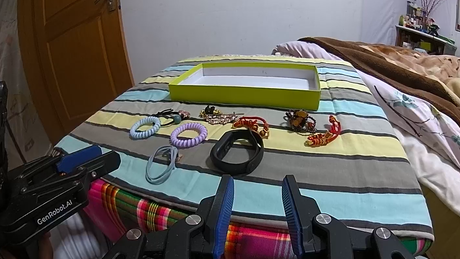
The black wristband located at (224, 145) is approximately 59 millimeters in width.
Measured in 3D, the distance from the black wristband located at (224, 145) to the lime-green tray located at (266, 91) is 130 millimeters.
